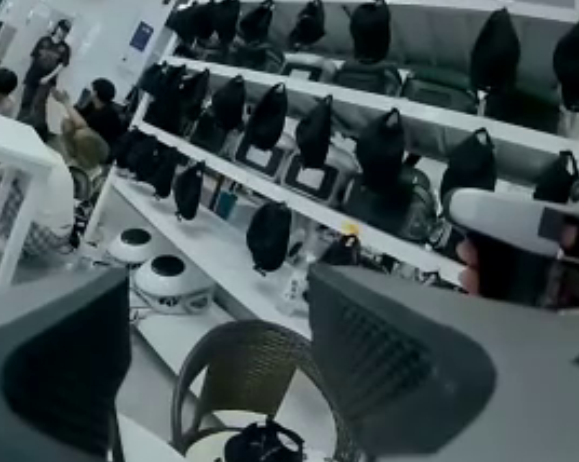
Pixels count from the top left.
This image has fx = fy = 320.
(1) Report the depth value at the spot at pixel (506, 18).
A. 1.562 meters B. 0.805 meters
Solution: B. 0.805 meters
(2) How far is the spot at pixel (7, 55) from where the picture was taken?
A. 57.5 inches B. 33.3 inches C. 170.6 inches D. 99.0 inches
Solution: D. 99.0 inches
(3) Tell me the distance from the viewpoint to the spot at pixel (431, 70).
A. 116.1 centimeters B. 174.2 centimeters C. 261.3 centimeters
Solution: A. 116.1 centimeters
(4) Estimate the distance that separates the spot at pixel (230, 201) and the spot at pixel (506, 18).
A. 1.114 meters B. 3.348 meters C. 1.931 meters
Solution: B. 3.348 meters
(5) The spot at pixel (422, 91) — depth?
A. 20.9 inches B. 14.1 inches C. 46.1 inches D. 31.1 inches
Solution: C. 46.1 inches
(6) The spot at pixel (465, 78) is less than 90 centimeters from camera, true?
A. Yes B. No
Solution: B. No
